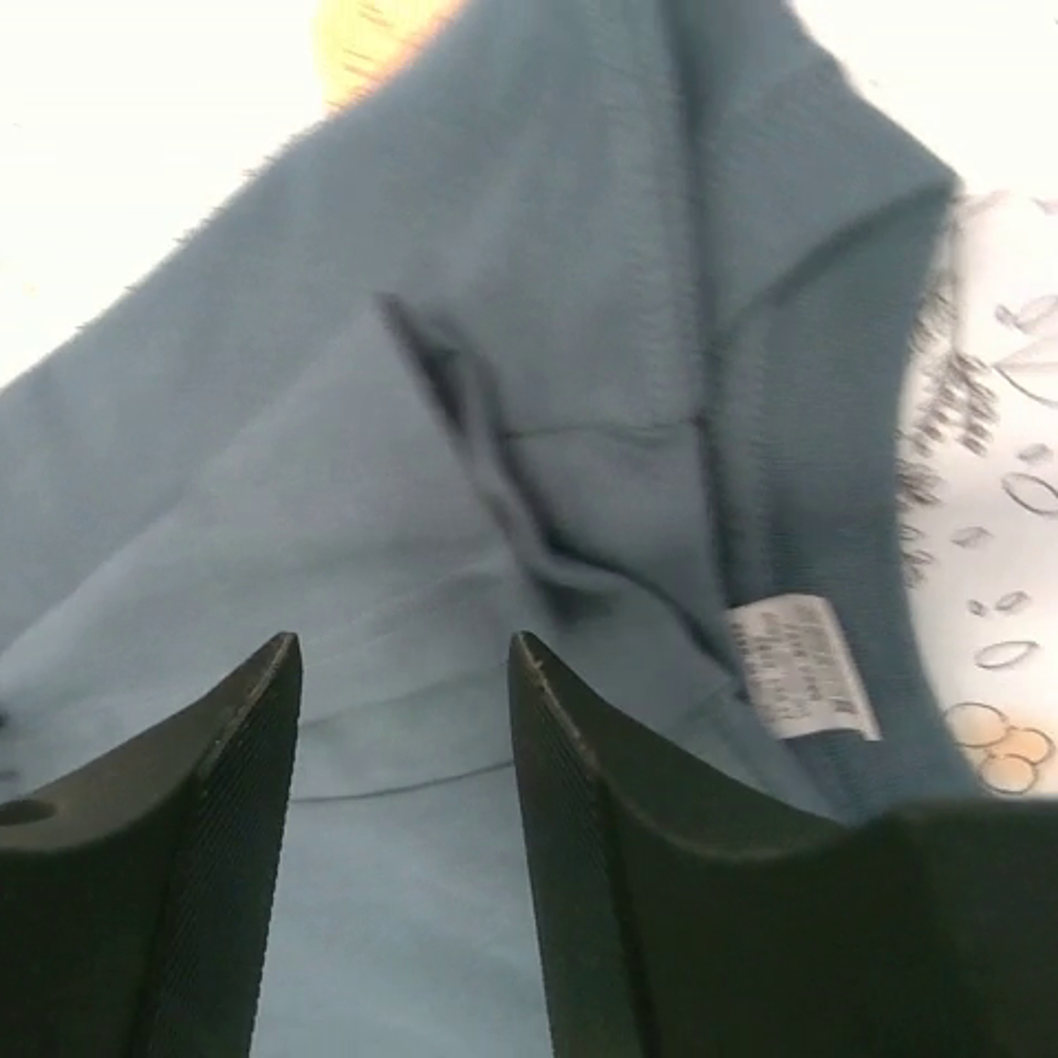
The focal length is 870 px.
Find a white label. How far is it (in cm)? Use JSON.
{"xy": [803, 682], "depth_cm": 15.9}
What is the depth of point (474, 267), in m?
0.17
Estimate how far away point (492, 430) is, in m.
0.17
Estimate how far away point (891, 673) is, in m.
0.15
